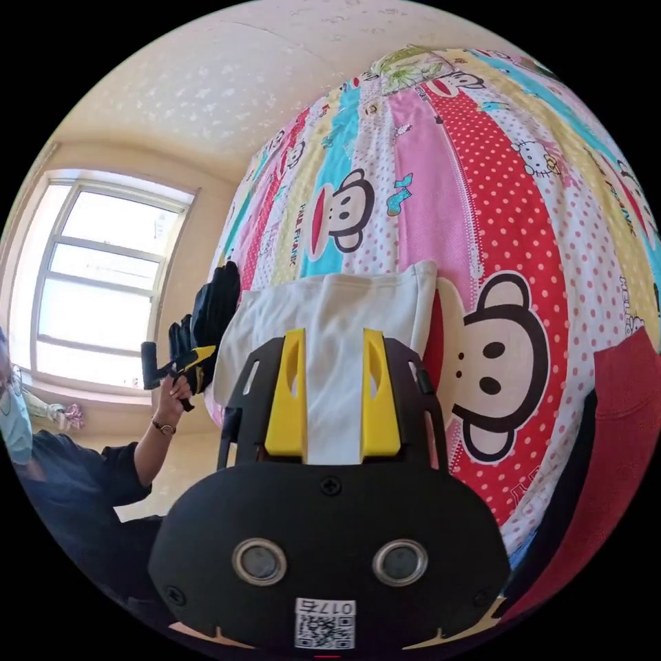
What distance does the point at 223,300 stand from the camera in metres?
0.678

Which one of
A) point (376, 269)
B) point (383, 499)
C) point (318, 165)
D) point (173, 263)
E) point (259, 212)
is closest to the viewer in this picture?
point (383, 499)

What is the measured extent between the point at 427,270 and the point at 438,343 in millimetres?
101

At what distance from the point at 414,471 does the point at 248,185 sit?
4.990 feet

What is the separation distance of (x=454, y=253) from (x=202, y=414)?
2.290 metres

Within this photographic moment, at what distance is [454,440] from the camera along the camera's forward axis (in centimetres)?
19.4

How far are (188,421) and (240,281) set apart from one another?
177.0 cm

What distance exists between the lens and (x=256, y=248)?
2.104 feet

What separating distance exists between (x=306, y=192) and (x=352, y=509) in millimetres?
652

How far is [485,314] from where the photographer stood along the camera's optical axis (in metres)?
0.189

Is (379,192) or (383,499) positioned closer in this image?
(383,499)

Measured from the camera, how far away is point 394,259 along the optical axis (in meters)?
0.292

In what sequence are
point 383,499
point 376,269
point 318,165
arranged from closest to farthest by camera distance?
point 383,499, point 376,269, point 318,165

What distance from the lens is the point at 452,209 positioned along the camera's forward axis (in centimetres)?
21.8

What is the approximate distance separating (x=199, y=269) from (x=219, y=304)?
3.995 feet

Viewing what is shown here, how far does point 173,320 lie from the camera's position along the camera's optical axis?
1.380m

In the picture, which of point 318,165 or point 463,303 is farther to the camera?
point 318,165

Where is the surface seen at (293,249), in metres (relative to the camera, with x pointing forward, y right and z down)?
(0.476, -0.101, -0.234)

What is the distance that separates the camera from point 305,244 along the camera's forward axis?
1.464 ft

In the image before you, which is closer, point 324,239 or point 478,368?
point 478,368

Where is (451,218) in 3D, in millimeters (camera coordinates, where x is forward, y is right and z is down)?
(221, 178, -176)

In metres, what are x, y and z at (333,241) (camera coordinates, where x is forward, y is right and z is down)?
(0.388, 0.005, -0.209)

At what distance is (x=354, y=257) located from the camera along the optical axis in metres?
0.349
